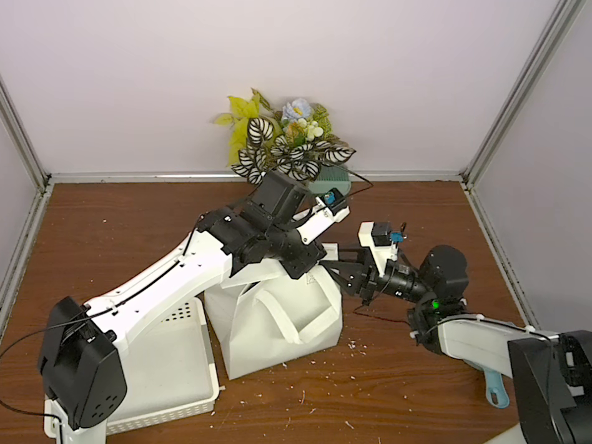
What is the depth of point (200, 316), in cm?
88.4
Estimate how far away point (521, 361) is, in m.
0.485
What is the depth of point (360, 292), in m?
0.757
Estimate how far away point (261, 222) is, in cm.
62.2
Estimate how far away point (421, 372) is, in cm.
89.5
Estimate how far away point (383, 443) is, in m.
0.811
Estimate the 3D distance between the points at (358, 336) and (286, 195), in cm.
46.9
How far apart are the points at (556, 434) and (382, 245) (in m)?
0.328
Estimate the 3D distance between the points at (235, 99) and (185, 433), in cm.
72.7
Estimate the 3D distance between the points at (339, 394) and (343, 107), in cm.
64.2
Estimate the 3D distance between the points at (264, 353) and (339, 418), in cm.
18.4
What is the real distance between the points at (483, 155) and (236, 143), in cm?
65.6
